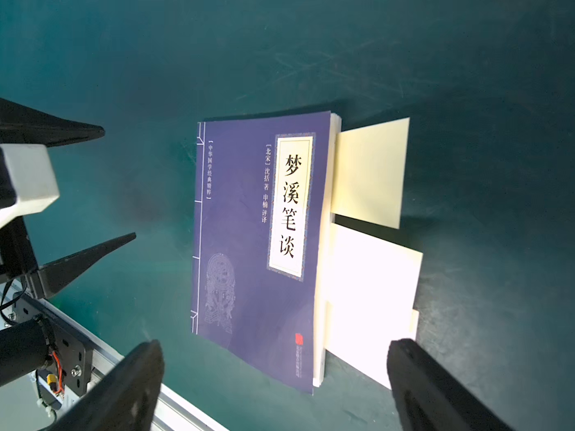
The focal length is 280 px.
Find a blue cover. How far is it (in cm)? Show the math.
Position in the image: (251, 312)
Opposite edges: (248, 362), (264, 118)
Size in the image = √((264 − 248)² + (362 − 118)²) = 245 px
True size ≈ 19.5 cm
Distance from the camera = focal length × true size / size in the image = 280 × 19.5 / 245 = 22.3 cm
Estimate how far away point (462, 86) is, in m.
0.165
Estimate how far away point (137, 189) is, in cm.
30.0
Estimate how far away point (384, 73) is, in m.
0.184
